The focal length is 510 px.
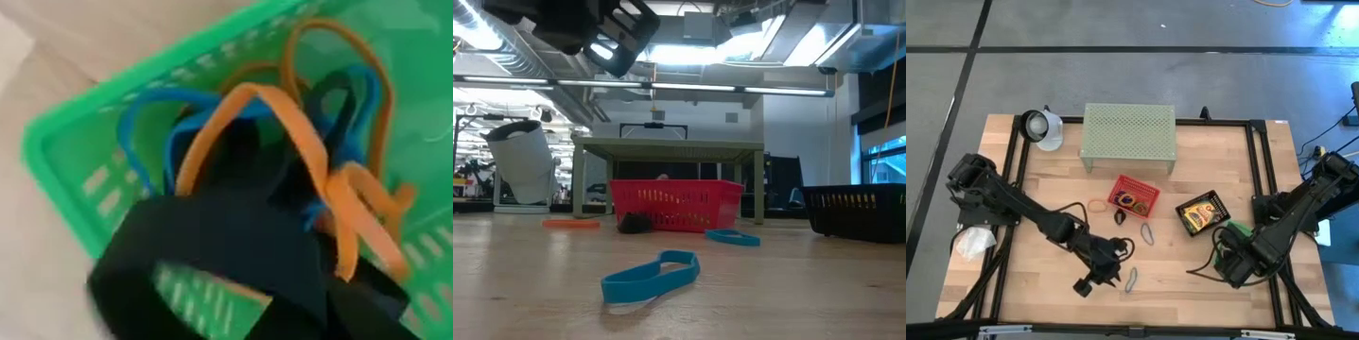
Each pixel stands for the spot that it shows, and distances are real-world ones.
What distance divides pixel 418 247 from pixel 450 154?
0.037 metres

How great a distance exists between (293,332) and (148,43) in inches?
4.88

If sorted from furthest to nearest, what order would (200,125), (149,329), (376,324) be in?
1. (200,125)
2. (149,329)
3. (376,324)

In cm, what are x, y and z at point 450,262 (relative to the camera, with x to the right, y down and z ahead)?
(7.9, 3.2, 17.1)

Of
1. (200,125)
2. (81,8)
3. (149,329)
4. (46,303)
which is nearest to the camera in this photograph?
(149,329)

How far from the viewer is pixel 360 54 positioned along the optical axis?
0.567 feet

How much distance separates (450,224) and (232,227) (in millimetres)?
125

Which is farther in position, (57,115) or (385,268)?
(385,268)

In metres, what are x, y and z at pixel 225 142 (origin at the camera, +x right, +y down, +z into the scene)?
(0.000, -0.008, 0.153)

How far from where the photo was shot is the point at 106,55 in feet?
0.572

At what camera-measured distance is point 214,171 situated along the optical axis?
0.148m

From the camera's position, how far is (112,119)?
0.142 m

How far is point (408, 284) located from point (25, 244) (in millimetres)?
138

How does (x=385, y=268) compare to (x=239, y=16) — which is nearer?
(x=239, y=16)

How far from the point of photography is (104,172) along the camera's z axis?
14.8cm

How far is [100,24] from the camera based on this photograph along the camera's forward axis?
6.77 inches

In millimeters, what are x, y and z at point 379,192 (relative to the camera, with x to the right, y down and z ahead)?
(48, 7, 154)

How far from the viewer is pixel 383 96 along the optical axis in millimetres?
175

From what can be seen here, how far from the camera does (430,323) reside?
0.509ft

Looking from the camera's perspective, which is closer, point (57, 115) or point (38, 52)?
point (57, 115)

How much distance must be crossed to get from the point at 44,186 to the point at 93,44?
0.066 meters

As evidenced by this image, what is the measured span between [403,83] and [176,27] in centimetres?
8.0

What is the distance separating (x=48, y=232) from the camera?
0.621ft
